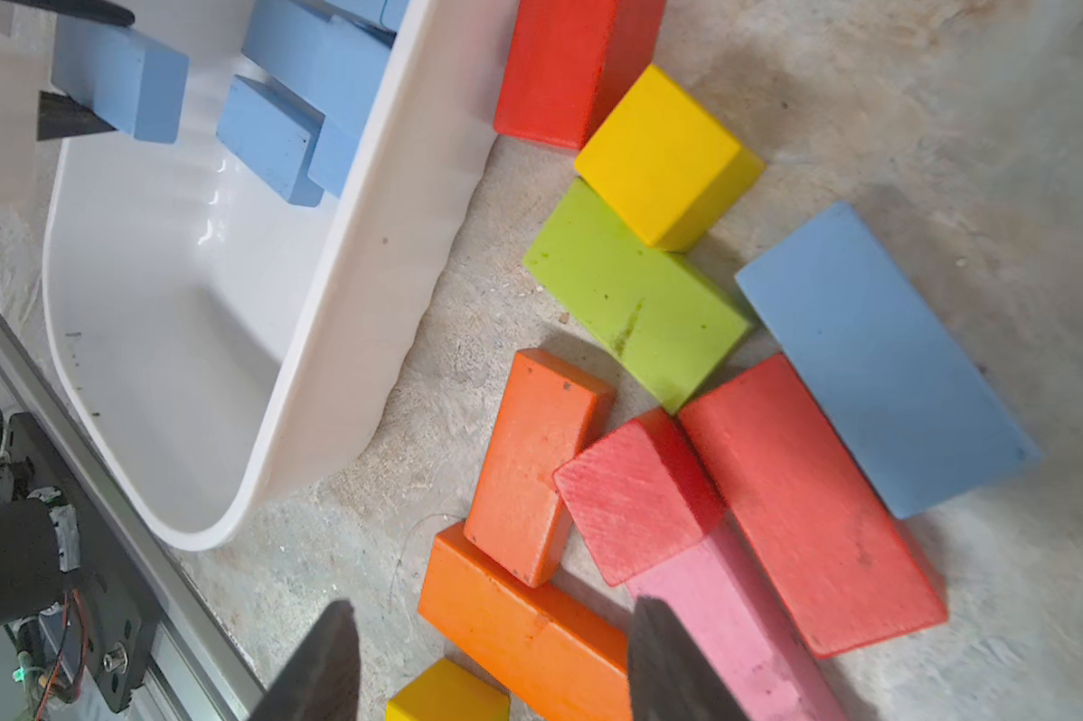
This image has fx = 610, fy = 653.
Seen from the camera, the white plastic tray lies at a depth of 11.4 inches.
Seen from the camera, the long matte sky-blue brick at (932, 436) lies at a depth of 5.1 inches.
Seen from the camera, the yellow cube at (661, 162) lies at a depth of 5.8 inches.
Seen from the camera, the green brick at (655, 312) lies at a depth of 6.4 inches.
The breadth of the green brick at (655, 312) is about 1.1 inches.
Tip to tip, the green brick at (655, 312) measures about 2.4 inches.
